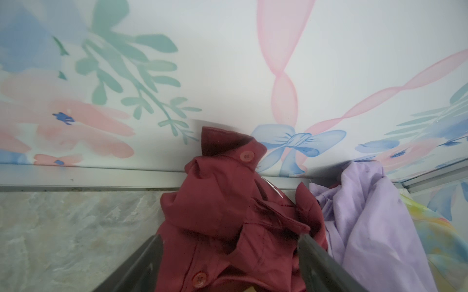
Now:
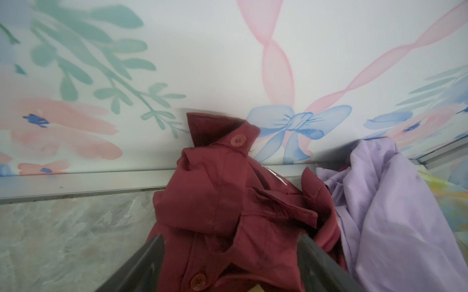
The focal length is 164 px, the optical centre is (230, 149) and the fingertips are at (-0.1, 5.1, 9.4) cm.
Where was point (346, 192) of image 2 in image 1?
[335, 208]
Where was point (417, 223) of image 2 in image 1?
[395, 243]
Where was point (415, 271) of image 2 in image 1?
[389, 285]
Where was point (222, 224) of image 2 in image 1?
[226, 229]
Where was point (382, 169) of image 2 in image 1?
[369, 190]
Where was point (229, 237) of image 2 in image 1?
[232, 241]
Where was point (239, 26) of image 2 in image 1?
[258, 59]
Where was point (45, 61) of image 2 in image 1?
[86, 71]
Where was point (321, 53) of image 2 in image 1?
[323, 86]
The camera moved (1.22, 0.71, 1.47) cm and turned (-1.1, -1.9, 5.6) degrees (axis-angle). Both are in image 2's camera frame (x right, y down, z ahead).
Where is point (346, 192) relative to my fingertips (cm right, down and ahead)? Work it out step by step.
In image 1: (335, 208)
Lens distortion: small
With the camera's turn undone = (335, 208) rotated by (1.1, 1.9, -5.6) degrees = (347, 195)
Disparity in y = 195 − 192 = 3 px, too small to triangulate
Depth ≈ 21.0 cm
Right of the camera ≈ 14.8 cm
Down from the camera ≈ 5.2 cm
From the fingertips = (right, down, depth) − fingertips = (14.8, 5.2, 21.0) − (-0.1, 5.1, 9.4) = (14.9, 0.1, 11.6) cm
Would the fingertips close on that exact spot? no
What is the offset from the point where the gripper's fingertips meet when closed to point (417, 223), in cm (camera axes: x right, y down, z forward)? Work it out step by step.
In image 1: (395, 243)
Lens distortion: small
With the camera's turn undone = (395, 243) rotated by (1.1, 1.9, -5.6) degrees = (413, 225)
Disparity in x = 413 − 417 = -4 px, too small to triangulate
Depth ≈ 18.9 cm
Right of the camera ≈ 21.7 cm
Down from the camera ≈ 8.0 cm
From the fingertips = (right, down, depth) − fingertips = (21.7, 8.0, 18.9) − (-0.1, 5.1, 9.4) = (21.8, 2.9, 9.5) cm
Would the fingertips close on that exact spot? no
